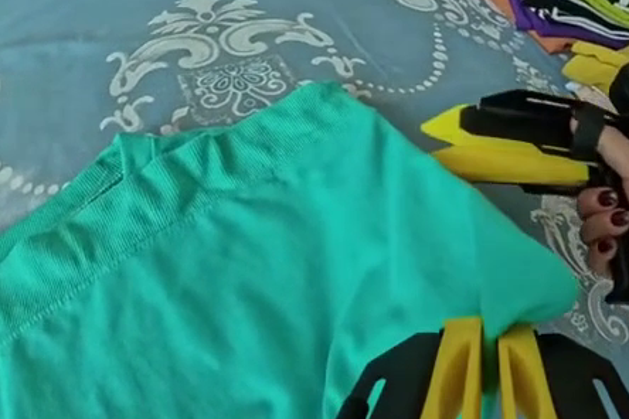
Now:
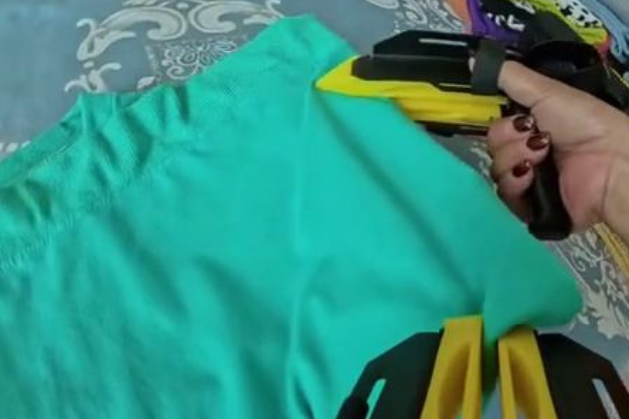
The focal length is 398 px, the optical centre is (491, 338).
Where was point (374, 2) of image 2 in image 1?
[411, 5]
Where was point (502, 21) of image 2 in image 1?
[546, 15]
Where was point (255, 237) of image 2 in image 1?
[294, 268]
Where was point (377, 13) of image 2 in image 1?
[415, 17]
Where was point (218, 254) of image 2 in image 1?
[258, 288]
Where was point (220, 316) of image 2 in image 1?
[261, 351]
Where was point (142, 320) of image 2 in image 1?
[187, 357]
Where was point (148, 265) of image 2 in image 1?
[190, 303]
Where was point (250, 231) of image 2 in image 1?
[288, 263]
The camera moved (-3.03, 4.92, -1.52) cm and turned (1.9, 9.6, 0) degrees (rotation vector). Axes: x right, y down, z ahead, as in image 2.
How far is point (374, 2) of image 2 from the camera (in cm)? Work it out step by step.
Match in image 1: (411, 5)
Lens distortion: too large to triangulate
Estimated depth: about 75.7 cm
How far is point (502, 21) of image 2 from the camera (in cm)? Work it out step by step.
Match in image 1: (546, 15)
Lens distortion: too large to triangulate
Estimated depth: about 92.9 cm
